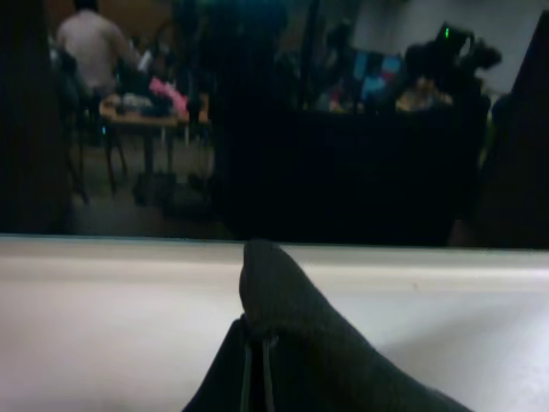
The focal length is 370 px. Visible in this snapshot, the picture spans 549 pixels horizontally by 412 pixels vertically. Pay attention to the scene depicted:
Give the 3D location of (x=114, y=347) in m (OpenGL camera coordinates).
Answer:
(-0.218, -0.193, -0.496)

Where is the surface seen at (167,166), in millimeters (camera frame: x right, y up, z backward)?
(-134, 49, -461)

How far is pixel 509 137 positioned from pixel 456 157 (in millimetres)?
72

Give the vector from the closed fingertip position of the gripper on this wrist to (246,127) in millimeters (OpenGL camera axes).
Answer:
(-30, 129, -356)

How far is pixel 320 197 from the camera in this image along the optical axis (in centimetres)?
50.0

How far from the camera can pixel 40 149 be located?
43.5 centimetres

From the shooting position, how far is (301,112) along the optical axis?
45.0cm

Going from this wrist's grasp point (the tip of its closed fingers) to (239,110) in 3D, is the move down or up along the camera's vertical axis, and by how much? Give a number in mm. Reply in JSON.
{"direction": "up", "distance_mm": 147}

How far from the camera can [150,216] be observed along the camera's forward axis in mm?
486

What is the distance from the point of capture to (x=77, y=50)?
39.5 cm

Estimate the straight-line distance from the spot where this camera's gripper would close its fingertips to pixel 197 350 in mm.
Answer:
464

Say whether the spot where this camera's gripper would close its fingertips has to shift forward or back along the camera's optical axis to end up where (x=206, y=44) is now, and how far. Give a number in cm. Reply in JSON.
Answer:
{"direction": "forward", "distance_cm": 31.0}

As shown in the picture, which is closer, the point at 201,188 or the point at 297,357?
the point at 297,357

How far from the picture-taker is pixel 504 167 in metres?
0.51

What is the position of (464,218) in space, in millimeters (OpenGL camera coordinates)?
(271, -17, -537)

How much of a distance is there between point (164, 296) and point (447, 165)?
0.41 meters

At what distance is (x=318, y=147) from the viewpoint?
0.47 m

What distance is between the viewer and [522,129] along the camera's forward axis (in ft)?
1.61

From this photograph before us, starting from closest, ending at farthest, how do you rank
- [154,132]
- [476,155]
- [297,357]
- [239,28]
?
1. [297,357]
2. [239,28]
3. [154,132]
4. [476,155]

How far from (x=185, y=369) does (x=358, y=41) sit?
0.49 meters

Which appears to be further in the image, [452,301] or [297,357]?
[452,301]

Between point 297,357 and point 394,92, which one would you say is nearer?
point 297,357

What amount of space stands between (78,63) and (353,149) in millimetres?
338

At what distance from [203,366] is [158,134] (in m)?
0.33

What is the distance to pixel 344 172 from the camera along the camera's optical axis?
19.25 inches

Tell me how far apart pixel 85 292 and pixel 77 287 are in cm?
1.1

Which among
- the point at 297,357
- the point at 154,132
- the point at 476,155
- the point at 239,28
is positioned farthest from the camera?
the point at 476,155
